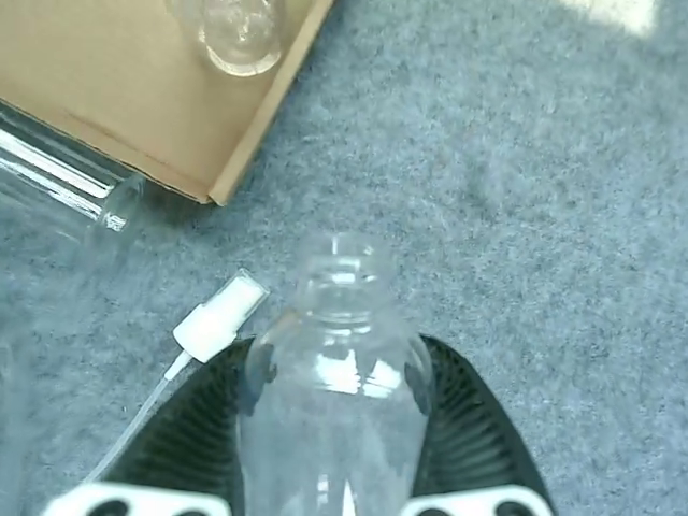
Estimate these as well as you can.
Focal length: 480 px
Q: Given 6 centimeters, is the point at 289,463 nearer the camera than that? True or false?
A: false
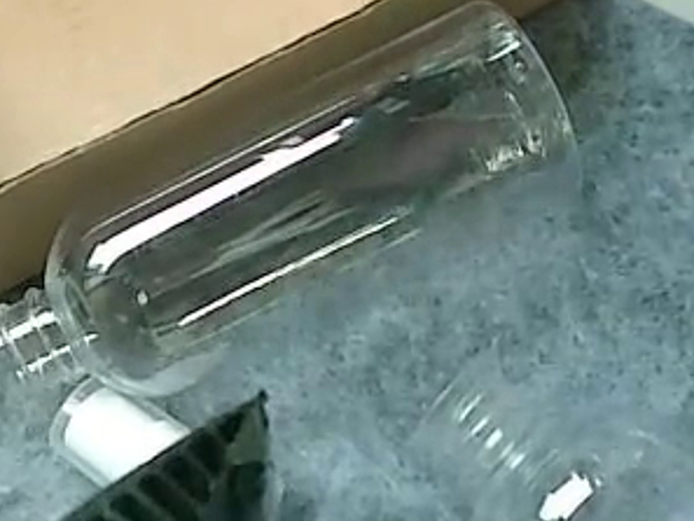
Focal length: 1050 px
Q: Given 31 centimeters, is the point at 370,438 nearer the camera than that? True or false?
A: true
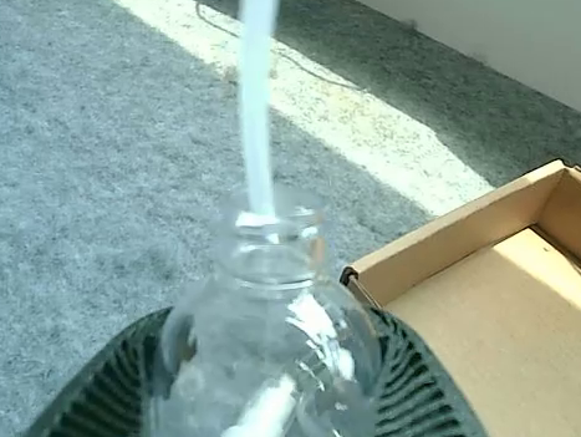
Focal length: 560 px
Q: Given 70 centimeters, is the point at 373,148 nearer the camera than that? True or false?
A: true
